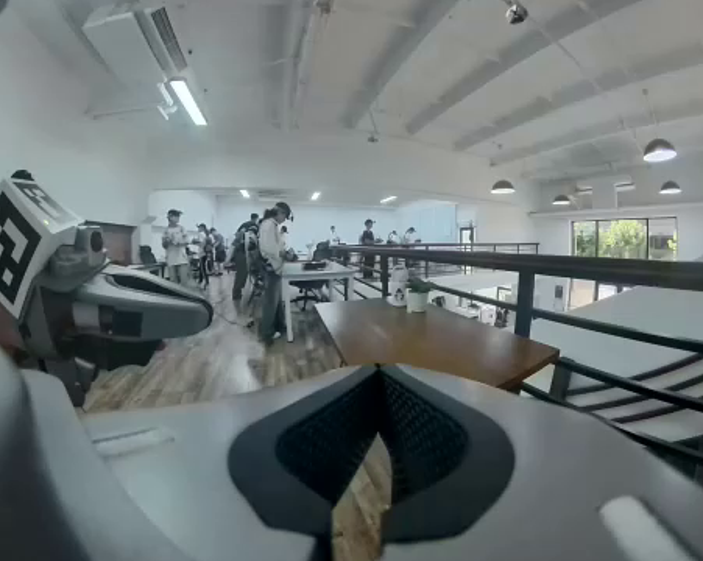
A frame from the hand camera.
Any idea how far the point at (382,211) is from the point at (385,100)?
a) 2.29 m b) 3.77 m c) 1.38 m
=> a) 2.29 m
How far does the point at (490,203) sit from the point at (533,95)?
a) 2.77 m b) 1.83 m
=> a) 2.77 m
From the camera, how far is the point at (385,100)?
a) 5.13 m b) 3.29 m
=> b) 3.29 m
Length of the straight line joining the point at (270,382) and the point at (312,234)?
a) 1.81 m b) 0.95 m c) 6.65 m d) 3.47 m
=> d) 3.47 m
